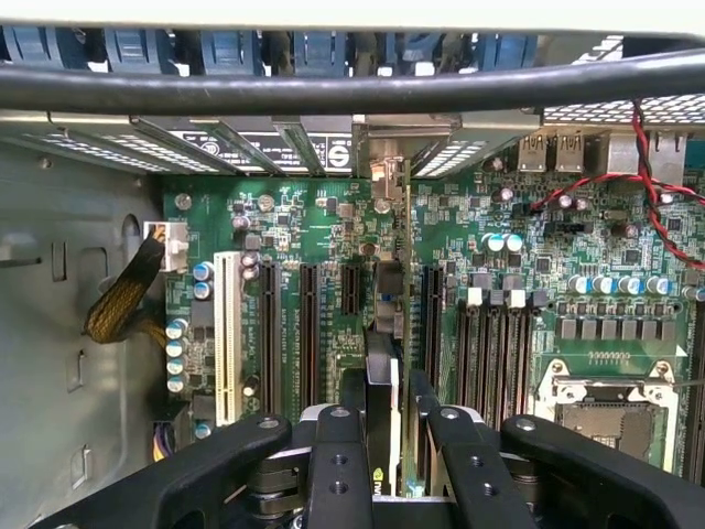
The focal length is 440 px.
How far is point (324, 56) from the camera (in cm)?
9.2
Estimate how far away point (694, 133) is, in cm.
18.9
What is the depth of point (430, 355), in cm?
21.8
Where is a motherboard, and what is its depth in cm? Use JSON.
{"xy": [554, 313], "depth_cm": 22.3}
